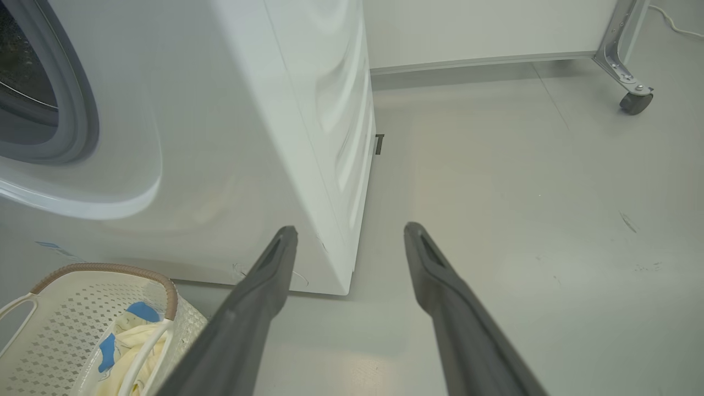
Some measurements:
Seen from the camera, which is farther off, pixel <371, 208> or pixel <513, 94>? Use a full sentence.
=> Of pixel <371, 208> and pixel <513, 94>, the more distant from the viewpoint is pixel <513, 94>.
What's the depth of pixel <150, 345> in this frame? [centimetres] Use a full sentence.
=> The depth of pixel <150, 345> is 28.5 cm.
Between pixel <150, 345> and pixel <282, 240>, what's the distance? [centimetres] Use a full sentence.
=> The Euclidean distance from pixel <150, 345> to pixel <282, 240> measures 31.7 cm.
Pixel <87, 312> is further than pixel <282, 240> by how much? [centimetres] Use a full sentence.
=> Pixel <87, 312> is farther from the camera than pixel <282, 240> by 35.0 cm.
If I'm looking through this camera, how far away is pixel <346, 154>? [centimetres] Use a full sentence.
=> From the viewpoint of this photo, pixel <346, 154> is 39.1 cm away.
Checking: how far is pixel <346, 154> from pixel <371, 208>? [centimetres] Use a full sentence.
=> The distance from pixel <346, 154> to pixel <371, 208> is 18.4 cm.
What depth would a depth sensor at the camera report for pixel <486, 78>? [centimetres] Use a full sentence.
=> The z-distance from the camera to pixel <486, 78> is 76.6 cm.
